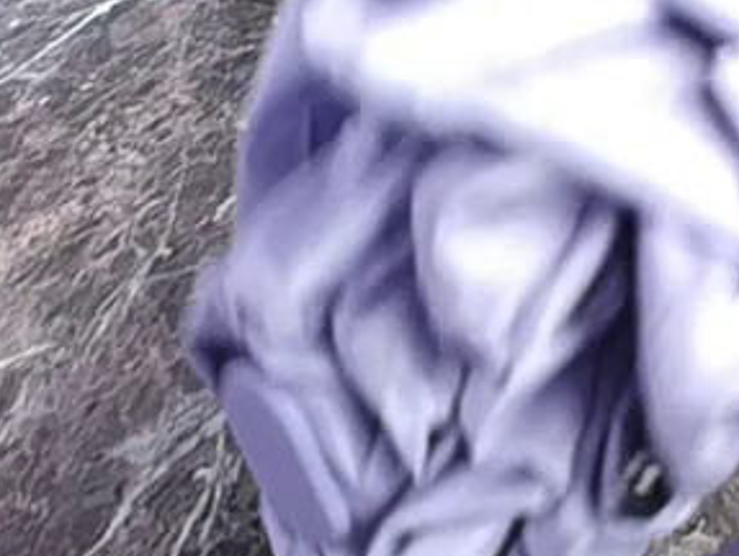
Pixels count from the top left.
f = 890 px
For my depth test, please say which of the point at x=392, y=423 and the point at x=168, y=531 is the farther object.
Answer:
point at x=168, y=531
Quick one: depth of the point at x=160, y=405, in inches?
Answer:
10.6
How far away from the viewer does the point at x=382, y=60 sit, in inches?
Answer:
2.7
Say which is nearer to the lens: the point at x=178, y=227 or the point at x=93, y=91.
Answer:
point at x=178, y=227
how far away is the point at x=168, y=531 from the point at x=93, y=91
Give it in inches.
Answer:
9.6
Quick one: depth of the point at x=155, y=279, in inches?
Answer:
12.3
Now find how far the point at x=160, y=405 is from the point at x=382, y=60. Give it in inches.
Answer:
8.6
